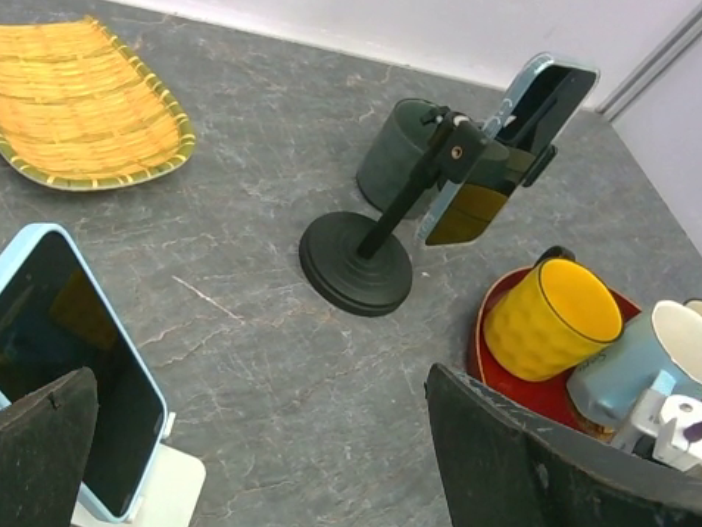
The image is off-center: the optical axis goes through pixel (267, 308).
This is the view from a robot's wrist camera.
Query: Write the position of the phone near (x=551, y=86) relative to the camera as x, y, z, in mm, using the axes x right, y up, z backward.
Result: 175, 137, -353
